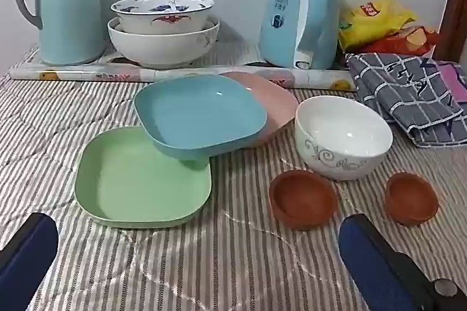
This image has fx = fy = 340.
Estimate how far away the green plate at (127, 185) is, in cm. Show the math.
True span ≈ 14.6 cm
Opposite edges: (77, 175), (211, 179)
Apparent span = √((211 − 77)² + (179 − 175)²) = 134 px
Distance from the camera = focal length × true span / apparent span = 340 × 14.6 / 134 = 37.0 cm
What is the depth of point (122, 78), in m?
0.536
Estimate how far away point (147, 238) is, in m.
0.315
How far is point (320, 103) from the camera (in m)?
0.419
